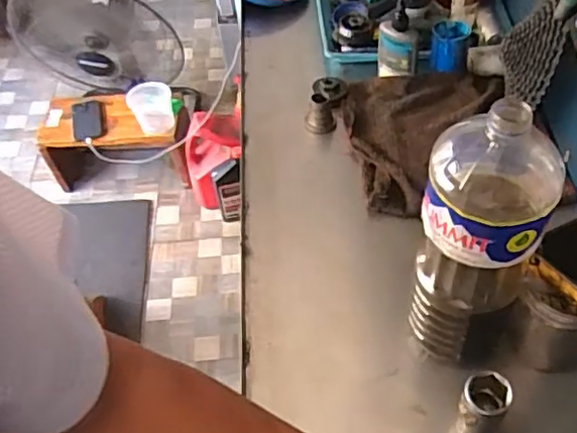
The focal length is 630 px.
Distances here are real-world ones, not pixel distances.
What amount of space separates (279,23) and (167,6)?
1872 mm

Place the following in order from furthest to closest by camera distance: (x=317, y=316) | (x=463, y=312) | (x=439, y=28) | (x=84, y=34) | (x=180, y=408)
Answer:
(x=84, y=34) > (x=439, y=28) > (x=317, y=316) > (x=463, y=312) > (x=180, y=408)

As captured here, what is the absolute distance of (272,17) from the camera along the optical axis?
109.0 cm

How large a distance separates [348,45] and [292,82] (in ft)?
0.331

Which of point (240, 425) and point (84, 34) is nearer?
point (240, 425)

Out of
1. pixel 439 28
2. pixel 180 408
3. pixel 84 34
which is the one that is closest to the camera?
pixel 180 408

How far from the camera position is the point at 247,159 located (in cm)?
87.8

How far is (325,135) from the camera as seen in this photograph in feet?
2.933

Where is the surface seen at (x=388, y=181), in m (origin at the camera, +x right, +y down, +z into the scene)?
(0.130, -0.045, 0.800)

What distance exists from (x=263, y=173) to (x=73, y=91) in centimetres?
158.6

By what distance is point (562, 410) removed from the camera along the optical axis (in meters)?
0.602

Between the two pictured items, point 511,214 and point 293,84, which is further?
point 293,84

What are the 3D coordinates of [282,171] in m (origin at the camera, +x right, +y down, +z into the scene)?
(-0.005, -0.061, 0.875)

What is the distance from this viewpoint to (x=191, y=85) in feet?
8.124

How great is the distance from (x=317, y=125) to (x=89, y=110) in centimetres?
130.1

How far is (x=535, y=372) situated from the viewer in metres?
0.631

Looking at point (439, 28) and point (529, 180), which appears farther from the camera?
point (439, 28)

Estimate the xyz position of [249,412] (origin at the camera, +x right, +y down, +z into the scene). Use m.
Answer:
(-0.028, 0.146, 0.472)

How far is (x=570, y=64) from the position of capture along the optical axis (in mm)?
698

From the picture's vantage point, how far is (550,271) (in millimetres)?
532

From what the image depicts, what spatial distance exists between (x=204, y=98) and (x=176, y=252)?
2.350 feet

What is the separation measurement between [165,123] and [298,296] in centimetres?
133.2

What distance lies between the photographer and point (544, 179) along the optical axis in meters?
0.508
